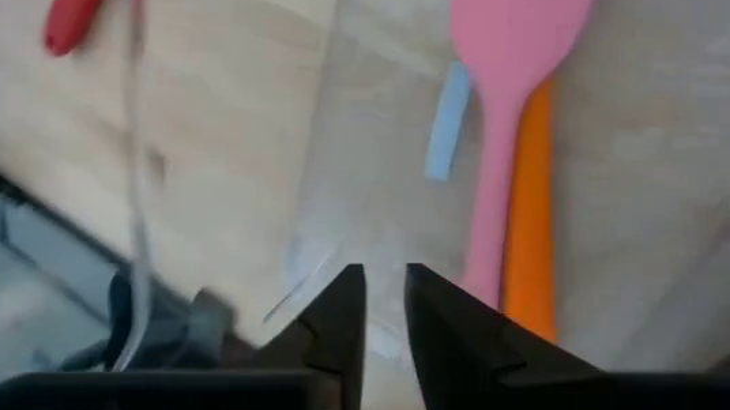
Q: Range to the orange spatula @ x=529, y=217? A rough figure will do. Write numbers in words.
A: fifteen centimetres
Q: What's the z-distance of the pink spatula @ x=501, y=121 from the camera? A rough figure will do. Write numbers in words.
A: fifteen centimetres
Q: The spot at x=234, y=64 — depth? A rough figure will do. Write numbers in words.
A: nineteen centimetres
